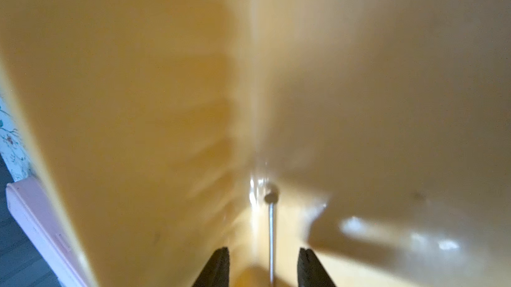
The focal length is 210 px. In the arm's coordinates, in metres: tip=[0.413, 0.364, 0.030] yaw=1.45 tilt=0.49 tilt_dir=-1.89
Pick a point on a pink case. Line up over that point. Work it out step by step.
Pink case: pixel (29, 203)
Where the gripper would land: (278, 240)
Gap right in the picture ~ -0.335 m
Gap up in the picture ~ -0.086 m (measured in the arm's xy plane; from this camera angle, the point appears above the landing spot)
Picture right, in the arm's axes = (cos(yaw), sin(yaw)) = (cos(1.45), sin(1.45)) = (0.121, 0.993)
Picture up, in the arm's axes = (-sin(yaw), cos(yaw)) = (-0.993, 0.121)
Move = gap right * picture right + gap up * picture up = -0.335 * (0.121, 0.993) + (-0.086) * (-0.993, 0.121) = (0.045, -0.343) m
Target = tip + move = (0.413, 0.364) + (0.045, -0.343) = (0.458, 0.021) m
Distance to move = sqrt(0.045**2 + (-0.343)**2) = 0.346 m
Lined up to begin with (within 0.02 m)? 0.346 >= 0.02, so no
